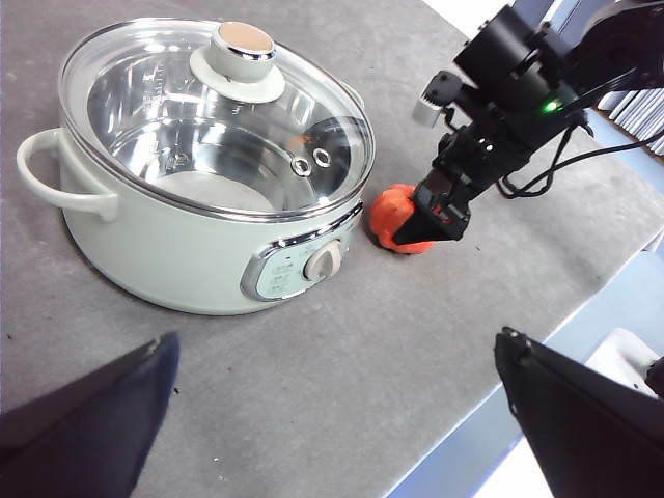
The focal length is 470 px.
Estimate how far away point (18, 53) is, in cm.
53.7
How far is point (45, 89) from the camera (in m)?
0.515
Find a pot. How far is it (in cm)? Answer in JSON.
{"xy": [215, 155], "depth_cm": 49.2}
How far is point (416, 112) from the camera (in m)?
0.426
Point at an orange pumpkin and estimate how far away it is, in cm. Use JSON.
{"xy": [392, 208], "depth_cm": 50.2}
